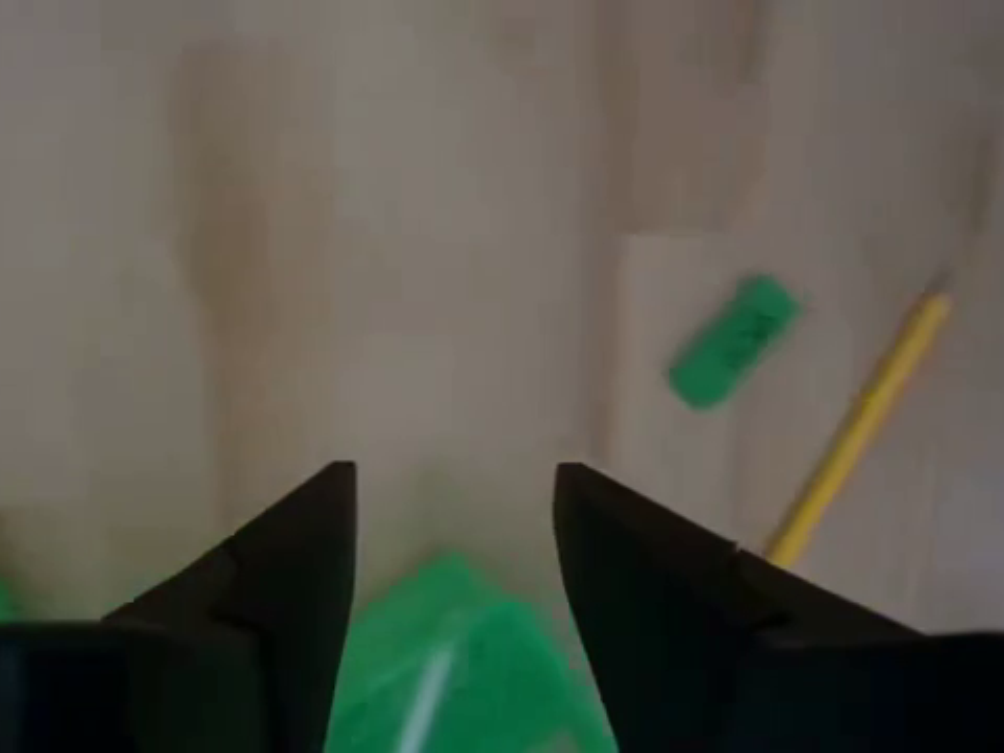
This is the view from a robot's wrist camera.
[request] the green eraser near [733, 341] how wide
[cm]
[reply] 2.3 cm.
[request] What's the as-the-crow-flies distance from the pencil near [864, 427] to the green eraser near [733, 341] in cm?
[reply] 6.8 cm.
